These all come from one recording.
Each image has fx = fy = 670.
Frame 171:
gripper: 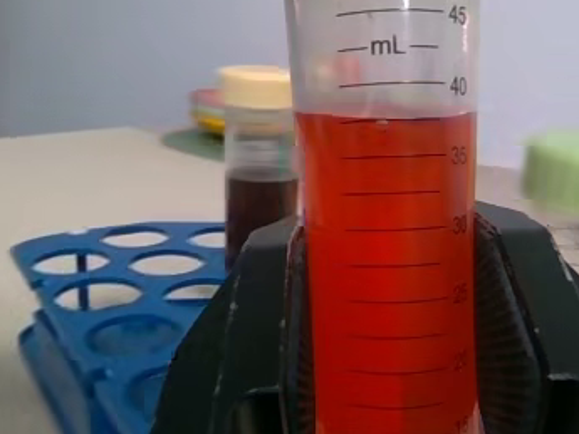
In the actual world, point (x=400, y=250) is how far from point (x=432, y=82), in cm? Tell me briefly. Looks like 2.2 cm.
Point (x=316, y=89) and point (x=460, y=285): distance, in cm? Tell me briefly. Roughly 3.3 cm in a straight line.
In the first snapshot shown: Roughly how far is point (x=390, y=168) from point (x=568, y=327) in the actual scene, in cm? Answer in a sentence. It's about 2.8 cm.
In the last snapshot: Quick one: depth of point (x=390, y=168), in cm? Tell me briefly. Around 8.2 cm.
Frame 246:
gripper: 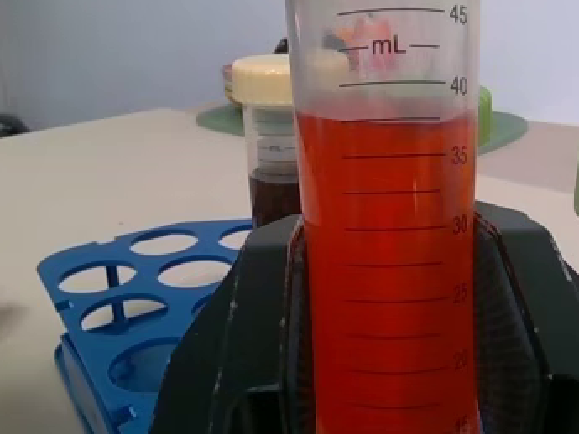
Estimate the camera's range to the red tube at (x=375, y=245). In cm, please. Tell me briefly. 8.6 cm from the camera.
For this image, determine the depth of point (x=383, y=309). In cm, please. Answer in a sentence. It's 8.9 cm away.
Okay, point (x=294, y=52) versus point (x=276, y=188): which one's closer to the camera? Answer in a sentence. It looks like point (x=294, y=52) is nearer.
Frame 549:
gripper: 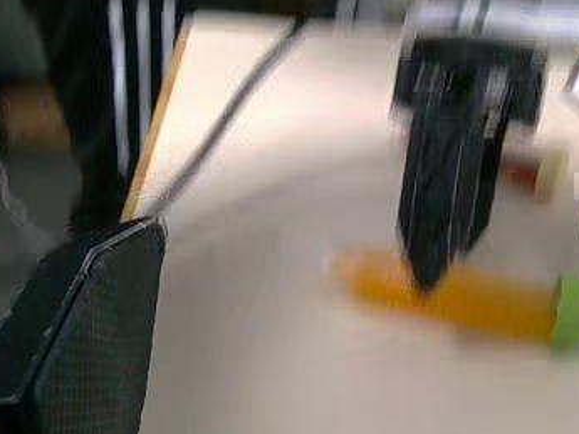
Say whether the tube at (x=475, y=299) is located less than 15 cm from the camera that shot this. No
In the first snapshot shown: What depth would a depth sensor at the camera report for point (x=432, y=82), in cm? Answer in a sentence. I'd estimate 8.1 cm.
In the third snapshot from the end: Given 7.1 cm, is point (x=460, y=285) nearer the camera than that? No
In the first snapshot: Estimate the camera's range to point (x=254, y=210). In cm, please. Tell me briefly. Close to 24.6 cm.
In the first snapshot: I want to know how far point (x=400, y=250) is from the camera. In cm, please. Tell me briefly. 8.5 cm or so.
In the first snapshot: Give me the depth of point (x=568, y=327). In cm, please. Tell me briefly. 6.9 cm.
